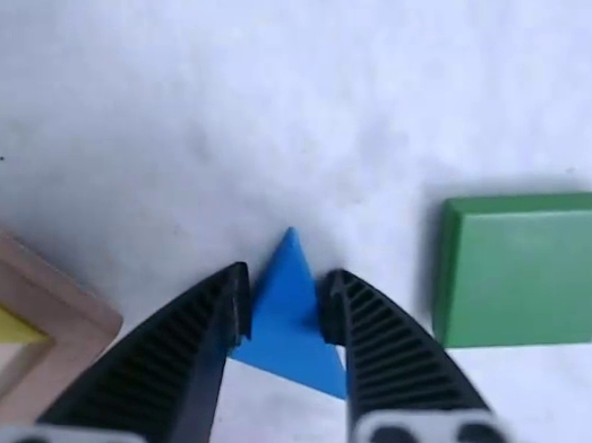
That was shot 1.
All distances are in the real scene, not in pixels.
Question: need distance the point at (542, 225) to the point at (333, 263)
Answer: 4.4 centimeters.

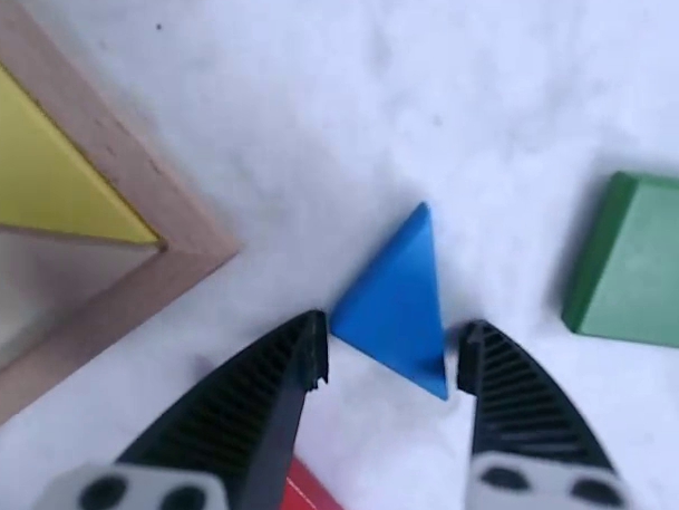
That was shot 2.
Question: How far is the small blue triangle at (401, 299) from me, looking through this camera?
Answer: 11.2 centimeters.

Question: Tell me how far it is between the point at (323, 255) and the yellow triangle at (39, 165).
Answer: 5.9 centimeters.

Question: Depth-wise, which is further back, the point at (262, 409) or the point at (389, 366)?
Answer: The point at (389, 366).

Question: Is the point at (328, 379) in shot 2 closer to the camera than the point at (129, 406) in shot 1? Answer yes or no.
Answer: No.

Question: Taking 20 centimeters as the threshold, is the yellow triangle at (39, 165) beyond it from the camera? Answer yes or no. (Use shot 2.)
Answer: No.

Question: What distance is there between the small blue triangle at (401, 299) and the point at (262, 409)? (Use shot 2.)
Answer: 3.8 centimeters.

